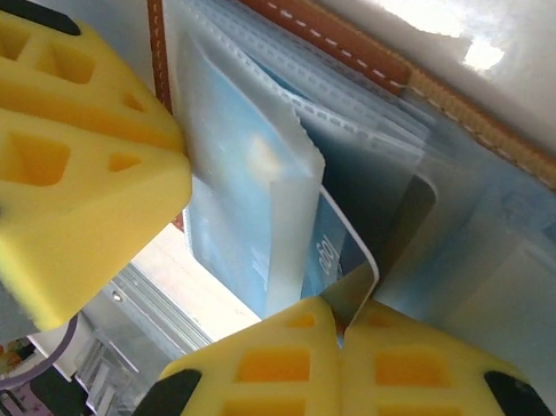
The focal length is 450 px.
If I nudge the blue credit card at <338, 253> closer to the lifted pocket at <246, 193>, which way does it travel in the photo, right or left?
left
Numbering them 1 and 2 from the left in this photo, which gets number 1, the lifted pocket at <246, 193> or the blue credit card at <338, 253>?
the lifted pocket
